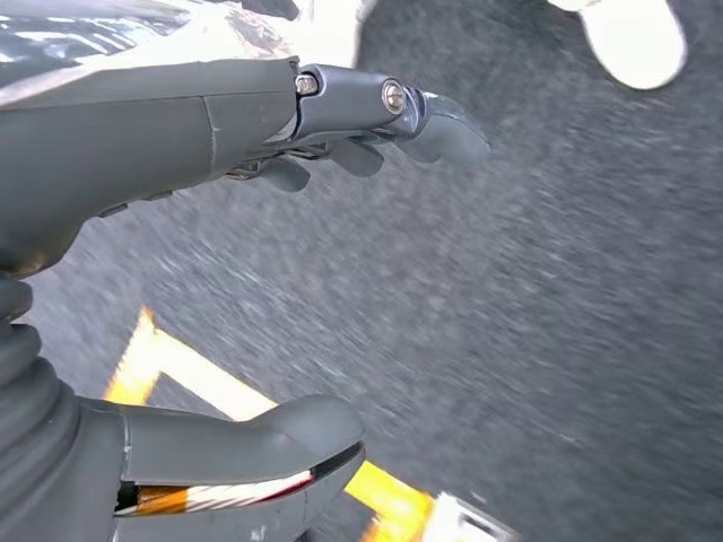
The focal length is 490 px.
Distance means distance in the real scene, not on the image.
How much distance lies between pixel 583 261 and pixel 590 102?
23.5 cm

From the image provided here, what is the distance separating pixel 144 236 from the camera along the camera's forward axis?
88.6 cm

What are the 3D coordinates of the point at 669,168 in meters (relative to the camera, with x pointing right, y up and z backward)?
(0.443, 0.147, -0.696)

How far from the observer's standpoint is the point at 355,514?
782 mm

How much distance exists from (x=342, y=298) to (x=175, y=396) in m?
0.356

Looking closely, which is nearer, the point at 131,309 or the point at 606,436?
the point at 606,436

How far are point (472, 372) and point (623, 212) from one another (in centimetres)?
32.3

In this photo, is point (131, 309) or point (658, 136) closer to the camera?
point (658, 136)

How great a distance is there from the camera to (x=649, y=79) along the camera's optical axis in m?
0.697

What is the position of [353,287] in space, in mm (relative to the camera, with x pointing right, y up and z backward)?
(-14, -27, -795)

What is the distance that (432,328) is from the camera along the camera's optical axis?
0.765 m

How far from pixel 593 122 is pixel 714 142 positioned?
16.5 centimetres

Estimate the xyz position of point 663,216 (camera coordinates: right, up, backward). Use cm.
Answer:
(43.6, 7.9, -69.7)

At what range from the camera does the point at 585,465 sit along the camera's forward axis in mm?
711

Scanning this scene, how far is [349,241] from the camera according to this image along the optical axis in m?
0.798

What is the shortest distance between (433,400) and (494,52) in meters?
0.542

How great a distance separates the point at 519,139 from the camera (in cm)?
73.5

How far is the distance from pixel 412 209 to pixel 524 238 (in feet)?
0.581

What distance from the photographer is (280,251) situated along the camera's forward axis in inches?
32.47

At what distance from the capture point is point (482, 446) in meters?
0.743

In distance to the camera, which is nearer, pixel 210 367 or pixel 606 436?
pixel 606 436
